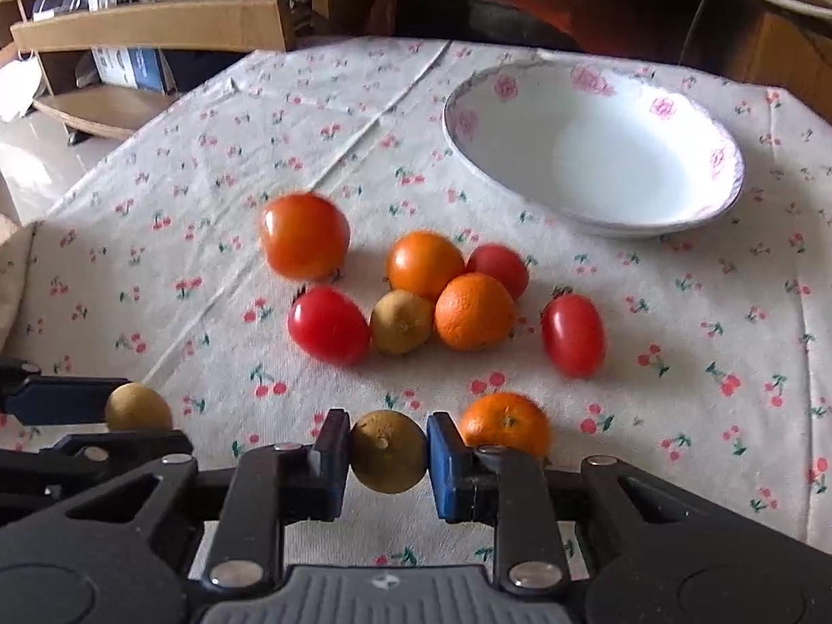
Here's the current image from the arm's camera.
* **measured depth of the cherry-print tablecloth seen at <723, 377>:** 19 cm.
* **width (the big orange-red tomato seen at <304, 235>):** 4 cm.
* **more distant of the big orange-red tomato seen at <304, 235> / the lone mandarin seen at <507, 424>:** The big orange-red tomato.
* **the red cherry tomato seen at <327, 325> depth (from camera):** 20 cm.
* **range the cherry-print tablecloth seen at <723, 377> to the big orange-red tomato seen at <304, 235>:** 20 cm.
